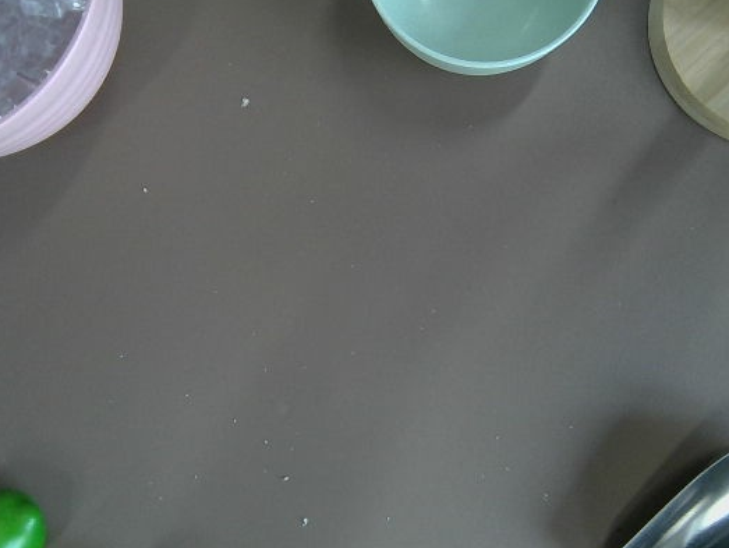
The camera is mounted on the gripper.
In this image, the depth of the spot at pixel (x=614, y=187) is roughly 38.6 cm.
The camera's distance to the spot at pixel (x=555, y=119) comes out to 39.2 cm.
The spot at pixel (x=516, y=476) appears at a camera distance of 37.7 cm.
The camera depth at the spot at pixel (x=524, y=112) is 39.3 cm.
The camera's distance to the spot at pixel (x=244, y=229) comes out to 39.9 cm.
The depth of the spot at pixel (x=342, y=389) is 38.8 cm.
In the real scene, the spot at pixel (x=342, y=389) and the spot at pixel (x=244, y=229) are separated by 11.4 cm, point to point.
The spot at pixel (x=209, y=25) appears at a camera distance of 41.1 cm.
